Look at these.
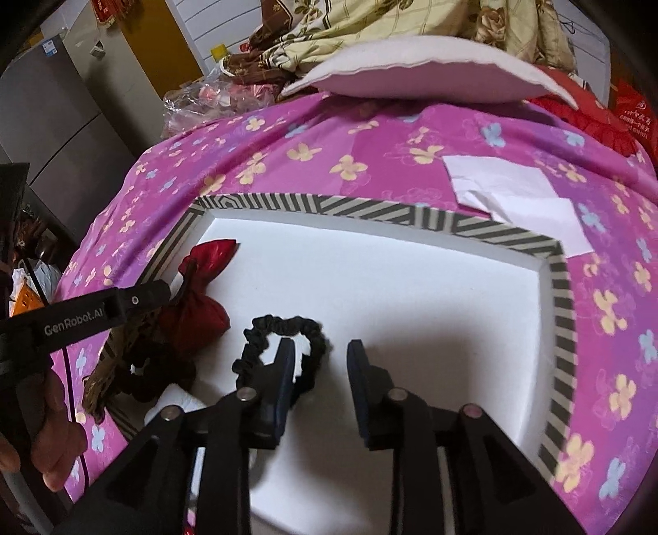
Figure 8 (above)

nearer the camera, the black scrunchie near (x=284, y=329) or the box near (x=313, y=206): the black scrunchie
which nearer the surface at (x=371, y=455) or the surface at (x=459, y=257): the surface at (x=371, y=455)
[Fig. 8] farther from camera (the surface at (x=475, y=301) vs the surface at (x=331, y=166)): the surface at (x=331, y=166)
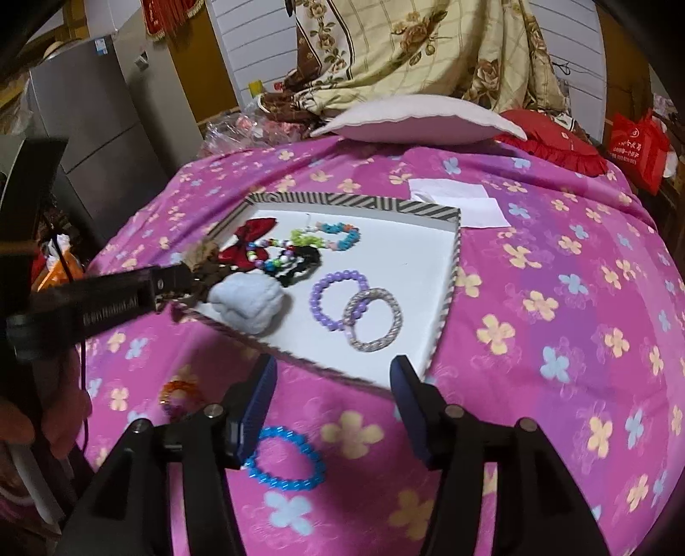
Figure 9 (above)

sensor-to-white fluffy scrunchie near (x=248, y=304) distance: 23cm
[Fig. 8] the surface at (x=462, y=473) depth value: 5cm
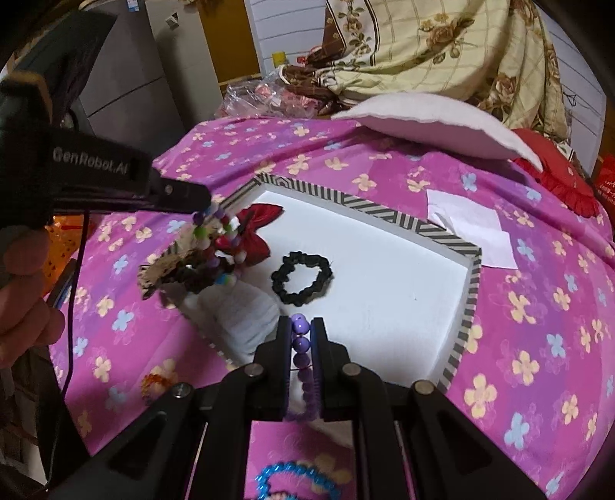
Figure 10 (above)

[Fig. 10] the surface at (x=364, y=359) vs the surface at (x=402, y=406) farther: the surface at (x=364, y=359)
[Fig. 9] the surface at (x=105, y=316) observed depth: 8cm
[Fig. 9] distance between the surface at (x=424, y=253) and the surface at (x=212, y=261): 27cm
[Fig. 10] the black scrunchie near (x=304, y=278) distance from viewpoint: 25cm
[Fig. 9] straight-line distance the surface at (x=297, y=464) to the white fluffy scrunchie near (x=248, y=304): 14cm
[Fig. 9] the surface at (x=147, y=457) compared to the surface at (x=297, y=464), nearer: the surface at (x=147, y=457)
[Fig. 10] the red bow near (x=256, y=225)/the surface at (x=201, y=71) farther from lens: the surface at (x=201, y=71)
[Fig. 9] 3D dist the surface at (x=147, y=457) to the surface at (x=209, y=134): 101cm
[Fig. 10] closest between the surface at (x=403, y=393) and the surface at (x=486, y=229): the surface at (x=403, y=393)
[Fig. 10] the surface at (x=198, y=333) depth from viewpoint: 23cm
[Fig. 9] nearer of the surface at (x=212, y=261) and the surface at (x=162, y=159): the surface at (x=212, y=261)
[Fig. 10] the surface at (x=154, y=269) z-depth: 23cm
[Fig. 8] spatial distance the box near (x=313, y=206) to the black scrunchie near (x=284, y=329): 10cm
